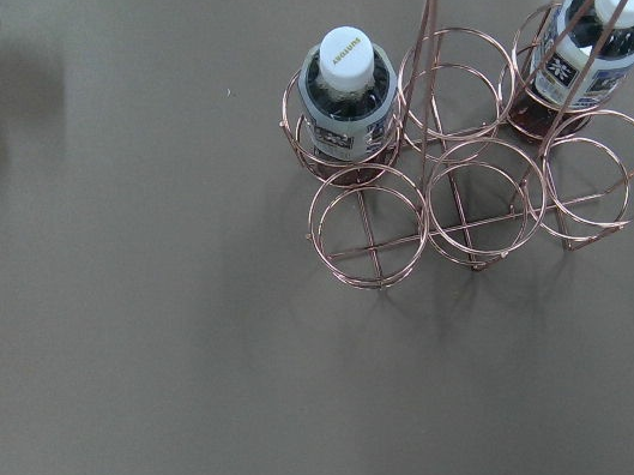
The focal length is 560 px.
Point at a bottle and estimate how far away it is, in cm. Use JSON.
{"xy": [348, 82], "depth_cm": 31.0}
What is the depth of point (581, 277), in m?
0.505
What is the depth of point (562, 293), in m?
0.503
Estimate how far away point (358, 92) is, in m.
0.325
